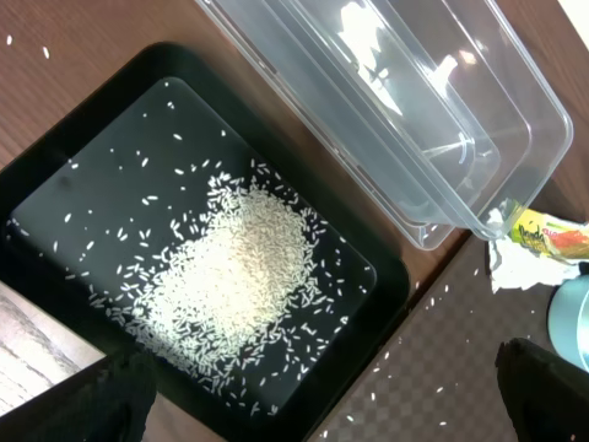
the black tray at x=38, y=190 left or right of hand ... Left.
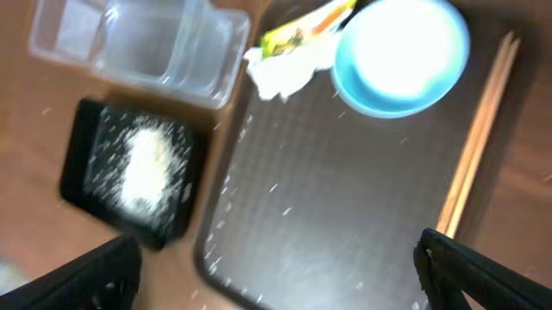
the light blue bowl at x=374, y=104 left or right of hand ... Right.
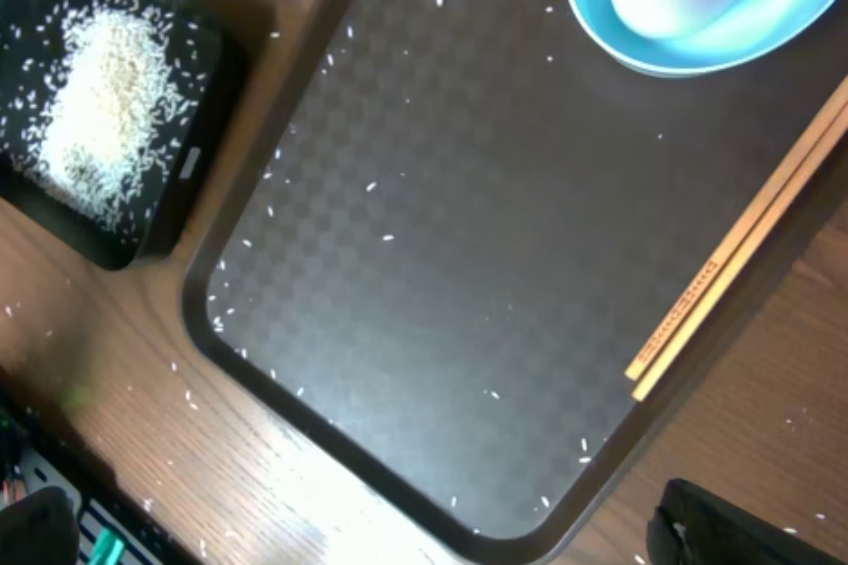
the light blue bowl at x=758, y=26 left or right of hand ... Right.
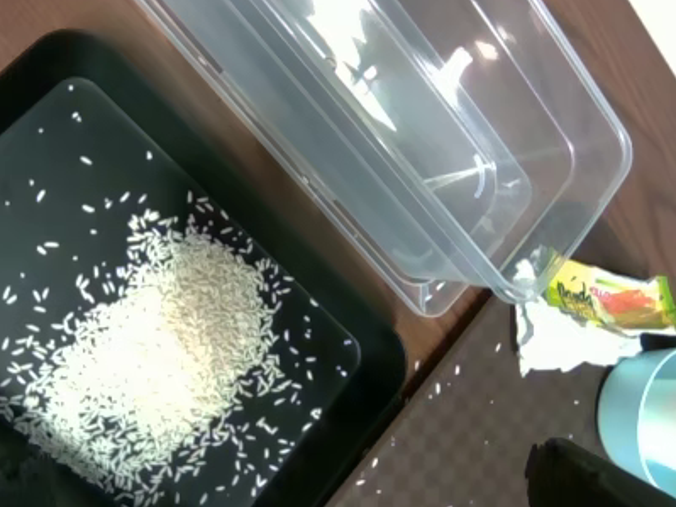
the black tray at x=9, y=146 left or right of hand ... Left.
